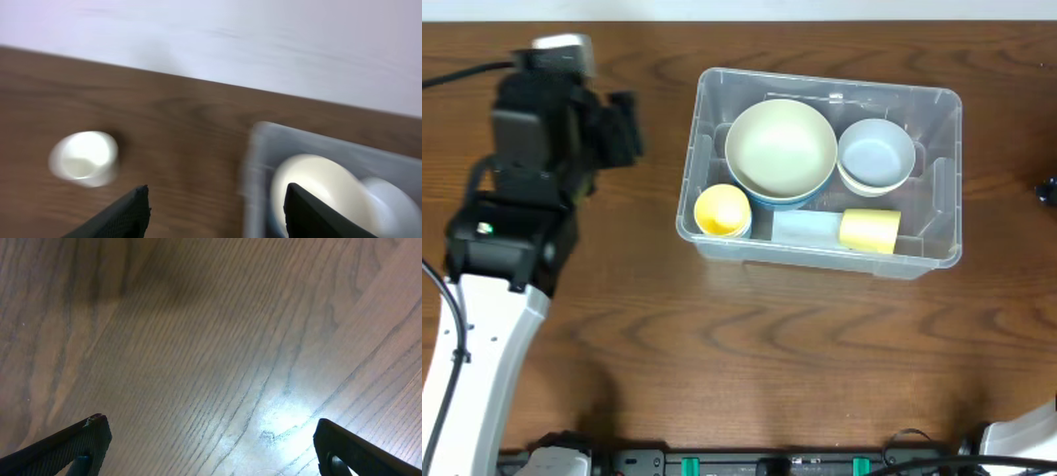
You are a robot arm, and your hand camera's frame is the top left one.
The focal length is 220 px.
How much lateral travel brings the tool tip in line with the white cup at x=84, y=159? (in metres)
Close to 0.207 m left.
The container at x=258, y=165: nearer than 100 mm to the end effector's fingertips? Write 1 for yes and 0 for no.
0
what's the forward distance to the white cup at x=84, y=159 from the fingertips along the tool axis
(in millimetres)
About 207 mm, forward only.
